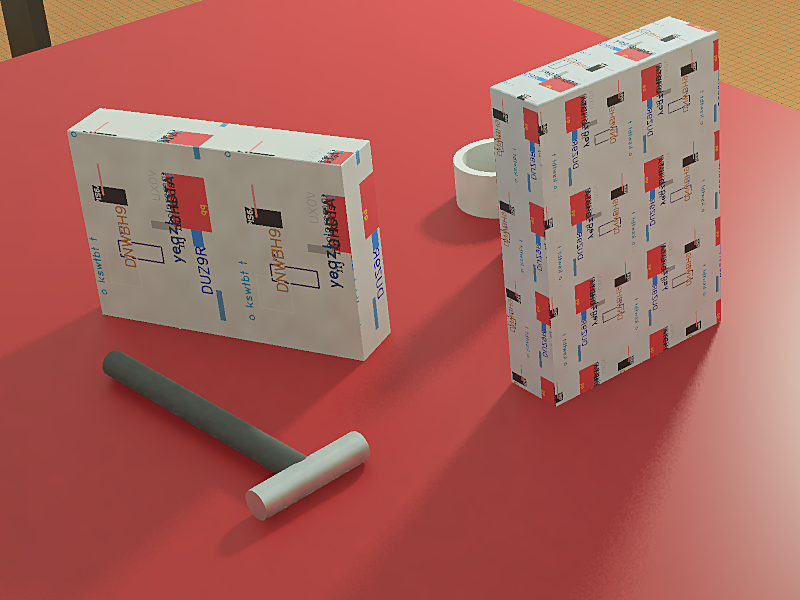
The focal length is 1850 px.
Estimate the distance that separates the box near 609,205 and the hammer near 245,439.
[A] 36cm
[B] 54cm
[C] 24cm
[A]
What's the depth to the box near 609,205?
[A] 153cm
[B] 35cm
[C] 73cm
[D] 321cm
[A]
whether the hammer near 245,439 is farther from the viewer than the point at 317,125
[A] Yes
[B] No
[B]
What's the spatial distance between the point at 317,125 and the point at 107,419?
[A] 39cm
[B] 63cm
[B]
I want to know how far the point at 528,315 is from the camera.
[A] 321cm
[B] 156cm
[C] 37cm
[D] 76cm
[B]
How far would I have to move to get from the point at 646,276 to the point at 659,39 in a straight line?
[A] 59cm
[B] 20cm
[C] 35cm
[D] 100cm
[B]
